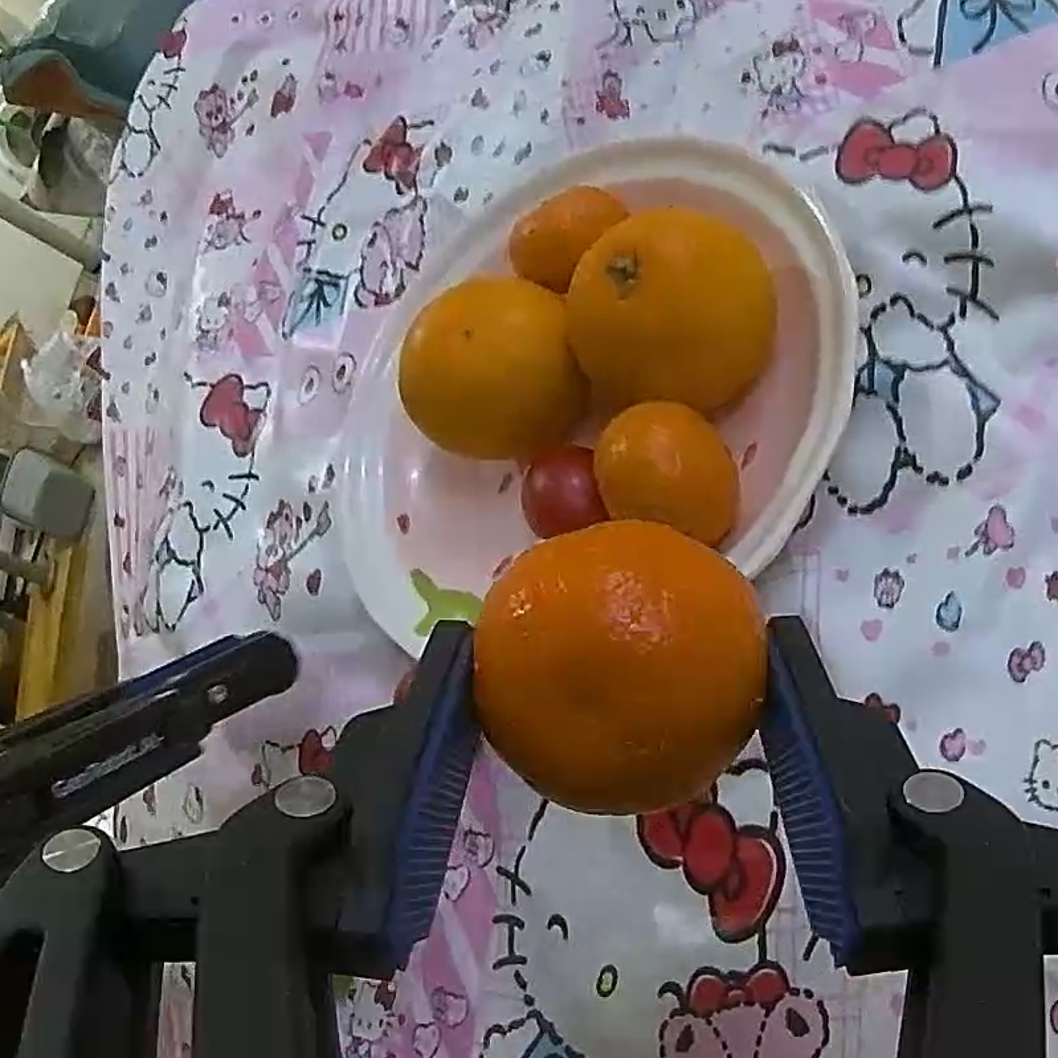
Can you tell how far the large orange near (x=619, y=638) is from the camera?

10.4 centimeters

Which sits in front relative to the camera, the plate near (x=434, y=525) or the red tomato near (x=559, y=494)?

the red tomato

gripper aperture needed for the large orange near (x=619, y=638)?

4.0 centimeters

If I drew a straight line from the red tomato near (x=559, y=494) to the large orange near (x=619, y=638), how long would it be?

14.1 centimeters

